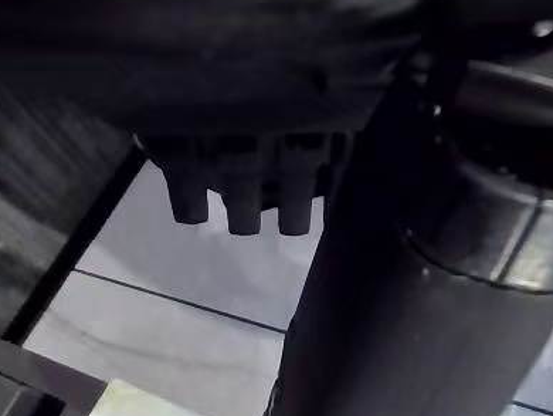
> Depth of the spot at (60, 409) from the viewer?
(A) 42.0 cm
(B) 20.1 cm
B
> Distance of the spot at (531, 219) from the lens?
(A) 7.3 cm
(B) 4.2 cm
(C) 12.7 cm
B
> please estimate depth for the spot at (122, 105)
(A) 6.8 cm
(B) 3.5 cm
A
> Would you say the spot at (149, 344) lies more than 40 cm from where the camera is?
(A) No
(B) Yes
B
